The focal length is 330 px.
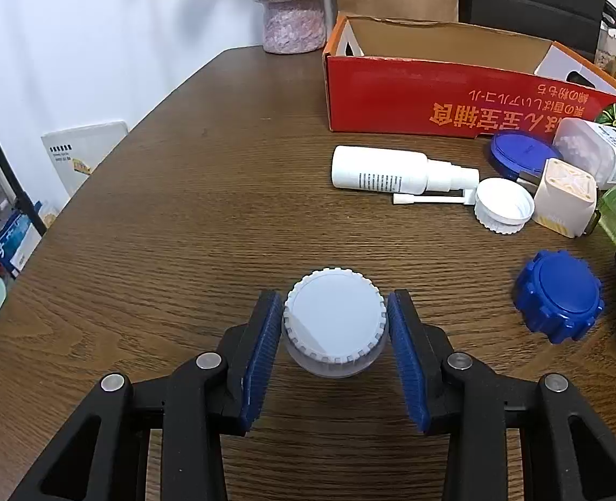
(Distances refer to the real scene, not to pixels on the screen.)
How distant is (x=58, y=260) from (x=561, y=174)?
361mm

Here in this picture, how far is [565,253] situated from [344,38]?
0.304 meters

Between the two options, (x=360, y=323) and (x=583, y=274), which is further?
(x=583, y=274)

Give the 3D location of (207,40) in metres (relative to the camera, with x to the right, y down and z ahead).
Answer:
(-0.214, -0.414, 0.550)

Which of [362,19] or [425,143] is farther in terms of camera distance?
[362,19]

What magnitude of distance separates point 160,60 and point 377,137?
0.597 metres

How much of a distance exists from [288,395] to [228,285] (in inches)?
2.76

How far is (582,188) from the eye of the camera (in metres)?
0.155

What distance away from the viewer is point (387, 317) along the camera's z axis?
0.355 ft

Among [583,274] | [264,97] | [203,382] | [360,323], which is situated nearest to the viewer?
[203,382]

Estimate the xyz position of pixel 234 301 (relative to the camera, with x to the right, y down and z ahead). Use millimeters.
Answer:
(-39, 27, 170)

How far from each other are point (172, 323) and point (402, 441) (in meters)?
0.124

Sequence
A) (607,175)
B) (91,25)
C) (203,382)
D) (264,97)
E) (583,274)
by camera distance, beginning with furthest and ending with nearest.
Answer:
(91,25) > (264,97) > (607,175) > (583,274) > (203,382)

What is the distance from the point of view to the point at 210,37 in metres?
0.544

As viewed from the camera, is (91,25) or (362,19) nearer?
(362,19)

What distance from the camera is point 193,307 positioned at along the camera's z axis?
0.556 ft

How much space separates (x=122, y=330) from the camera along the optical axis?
16.1cm

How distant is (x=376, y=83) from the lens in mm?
230

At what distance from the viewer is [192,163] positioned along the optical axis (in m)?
0.263

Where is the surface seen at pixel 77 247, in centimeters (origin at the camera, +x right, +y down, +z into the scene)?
(-17.4, 0.4, 20.7)

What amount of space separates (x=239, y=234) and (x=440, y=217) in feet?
0.413

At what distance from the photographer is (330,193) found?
220 millimetres

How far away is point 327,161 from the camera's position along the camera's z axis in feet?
0.807
